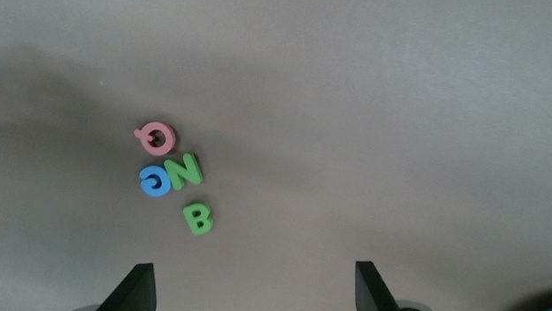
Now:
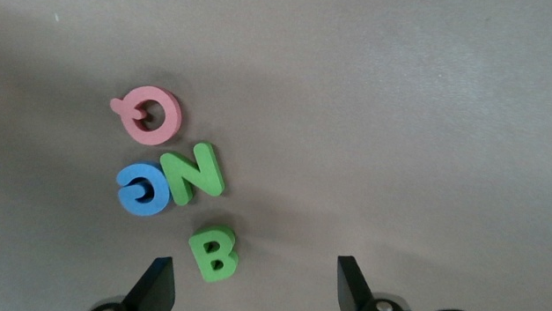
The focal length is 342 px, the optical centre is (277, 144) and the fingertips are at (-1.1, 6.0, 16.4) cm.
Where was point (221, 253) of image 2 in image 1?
[202, 217]
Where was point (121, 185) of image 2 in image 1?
[142, 179]
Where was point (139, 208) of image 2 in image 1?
[153, 192]
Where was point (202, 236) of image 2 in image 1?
[190, 207]
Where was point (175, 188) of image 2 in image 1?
[174, 179]
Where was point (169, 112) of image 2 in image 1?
[167, 136]
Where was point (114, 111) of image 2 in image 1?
[136, 136]
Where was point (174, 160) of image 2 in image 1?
[172, 164]
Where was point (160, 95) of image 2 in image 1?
[162, 127]
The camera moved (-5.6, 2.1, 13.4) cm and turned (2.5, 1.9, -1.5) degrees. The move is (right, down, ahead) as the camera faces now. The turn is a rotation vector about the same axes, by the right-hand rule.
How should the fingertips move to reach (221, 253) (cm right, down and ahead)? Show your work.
Match in image 1: (202, 217)
Lens distortion: small
Without the rotation = (202, 217) rotated by (-2.5, -1.9, 1.5) degrees = (187, 231)
Disparity in x = 187 − 221 = -34 px
Pixels from centre = 187 − 277 = -90 px
Depth = (focal length × move right − pixels from centre × move ahead) / disparity = (342 × (-5.6) − (-90) × 13.4) / (-34) = (-1915.2 − (-1206)) / (-34) = -709.2 / (-34) = 20.9 cm
Right of the camera = (x − centre x) × depth / focal length = (221 − 277) × 20.9 / 342 = -3.4 cm
Down from the camera = (y − centre y) × depth / focal length = (253 − 144) × 20.9 / 342 = 6.7 cm
Offset = (right, down, depth) − fingertips = (-3.4, 6.7, 20.9) − (-1.1, 6.0, 16.4) = (-2.3, 0.7, 4.5) cm
Between the fingers? no
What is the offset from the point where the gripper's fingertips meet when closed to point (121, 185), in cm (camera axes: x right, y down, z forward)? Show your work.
Match in image 1: (142, 179)
Lens distortion: small
Without the rotation = (142, 179) rotated by (-2.5, -1.9, 1.5) degrees = (127, 191)
Disparity in x = 127 − 121 = 6 px, too small to triangulate
Depth ≈ 19.6 cm
Right of the camera = (x − centre x) × depth / focal length = (121 − 277) × 19.6 / 342 = -8.9 cm
Down from the camera = (y − centre y) × depth / focal length = (185 − 144) × 19.6 / 342 = 2.3 cm
Offset = (right, down, depth) − fingertips = (-8.9, 2.3, 19.6) − (-1.1, 6.0, 16.4) = (-7.8, -3.7, 3.2) cm
Between the fingers? no
